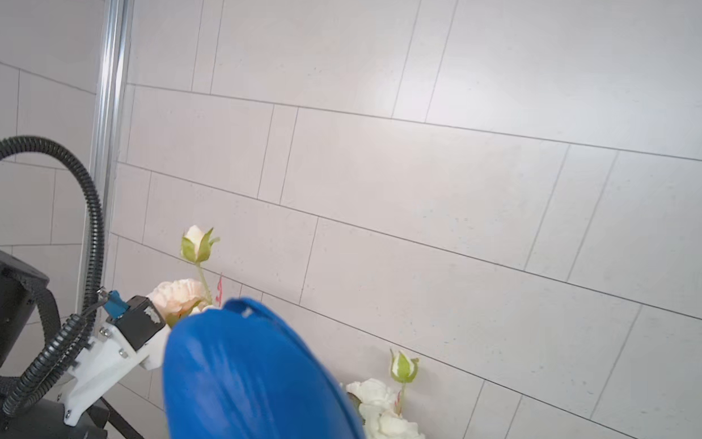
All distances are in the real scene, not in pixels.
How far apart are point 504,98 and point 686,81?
13.3cm

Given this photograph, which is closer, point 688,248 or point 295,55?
point 688,248

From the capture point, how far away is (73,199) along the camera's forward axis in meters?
0.574

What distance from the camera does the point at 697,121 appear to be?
1.333 ft

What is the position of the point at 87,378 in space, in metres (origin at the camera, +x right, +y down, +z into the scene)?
(-0.175, 0.098, 0.217)

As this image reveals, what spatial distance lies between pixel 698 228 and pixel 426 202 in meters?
0.224

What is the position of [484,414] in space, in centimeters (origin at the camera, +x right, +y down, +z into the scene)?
(14.6, 20.7, 45.0)

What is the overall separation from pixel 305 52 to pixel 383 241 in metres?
0.241

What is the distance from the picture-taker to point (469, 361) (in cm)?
45.2

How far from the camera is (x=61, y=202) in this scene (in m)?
0.554

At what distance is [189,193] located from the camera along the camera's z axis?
0.554 m

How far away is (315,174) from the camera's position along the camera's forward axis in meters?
0.495

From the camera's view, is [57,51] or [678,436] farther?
[57,51]

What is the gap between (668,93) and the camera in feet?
1.347

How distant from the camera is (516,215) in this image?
1.443 feet

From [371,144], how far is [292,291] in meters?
0.201

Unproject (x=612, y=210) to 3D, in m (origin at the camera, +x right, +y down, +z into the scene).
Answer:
(0.238, -0.004, 0.421)

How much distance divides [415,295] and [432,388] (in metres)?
0.106

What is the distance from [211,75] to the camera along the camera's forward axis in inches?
21.20

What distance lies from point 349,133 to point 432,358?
26.7cm

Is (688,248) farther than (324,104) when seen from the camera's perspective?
No
